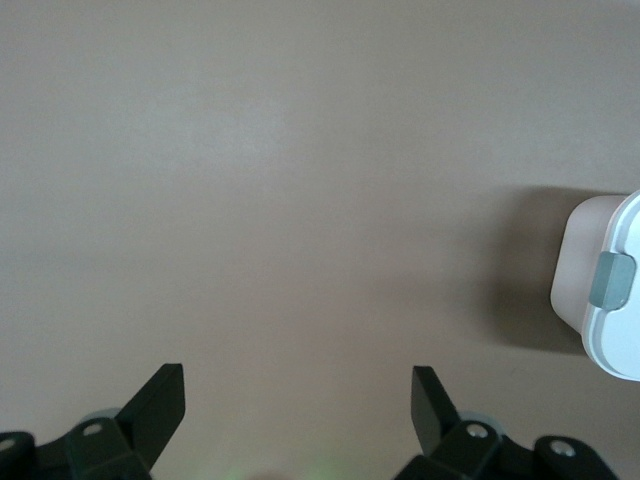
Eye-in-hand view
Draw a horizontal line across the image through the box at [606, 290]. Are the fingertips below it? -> yes
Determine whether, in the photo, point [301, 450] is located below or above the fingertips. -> below
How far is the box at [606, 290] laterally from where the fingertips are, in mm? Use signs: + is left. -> -329
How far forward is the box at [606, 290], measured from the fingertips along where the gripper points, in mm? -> 269
